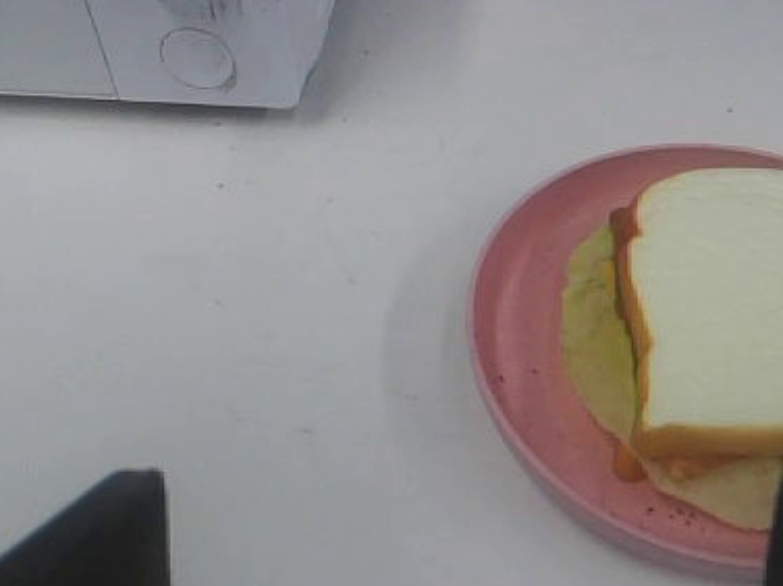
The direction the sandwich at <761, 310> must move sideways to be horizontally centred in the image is left.
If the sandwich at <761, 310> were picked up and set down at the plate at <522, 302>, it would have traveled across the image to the left.
